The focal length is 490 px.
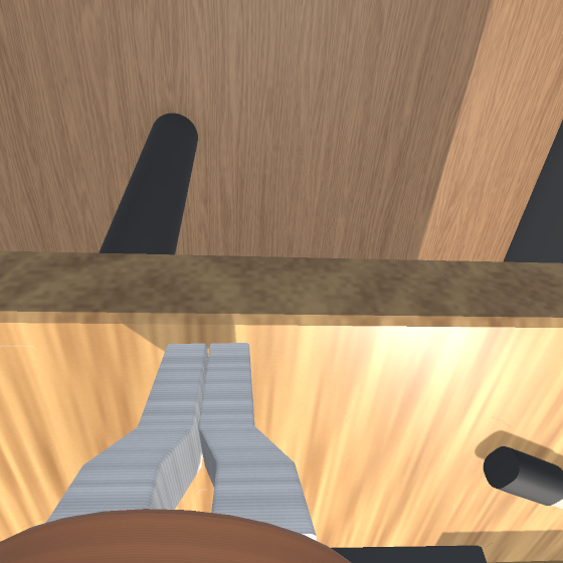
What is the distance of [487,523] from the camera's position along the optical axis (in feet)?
0.648

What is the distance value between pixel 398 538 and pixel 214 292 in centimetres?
14.2

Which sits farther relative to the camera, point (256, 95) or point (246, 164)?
point (246, 164)

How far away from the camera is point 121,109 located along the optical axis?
0.911 metres

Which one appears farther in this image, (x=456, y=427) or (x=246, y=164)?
(x=246, y=164)

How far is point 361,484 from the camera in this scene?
173mm

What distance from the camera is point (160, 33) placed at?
0.838 meters

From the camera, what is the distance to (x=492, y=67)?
2.973ft

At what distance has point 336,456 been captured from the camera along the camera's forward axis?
162 mm

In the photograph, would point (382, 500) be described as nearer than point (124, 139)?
Yes

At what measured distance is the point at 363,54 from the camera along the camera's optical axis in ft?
2.882

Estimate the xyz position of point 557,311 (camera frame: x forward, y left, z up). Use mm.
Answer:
(134, -76, -8)

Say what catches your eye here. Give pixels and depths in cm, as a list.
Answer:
- plug (525,476): 15.5 cm

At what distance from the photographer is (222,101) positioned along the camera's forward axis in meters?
0.913

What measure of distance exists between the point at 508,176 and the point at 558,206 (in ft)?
0.398

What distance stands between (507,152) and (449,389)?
3.313ft

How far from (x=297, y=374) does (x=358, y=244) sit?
1.016 metres

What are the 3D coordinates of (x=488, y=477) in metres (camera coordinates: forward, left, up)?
(0.163, -0.069, -0.066)
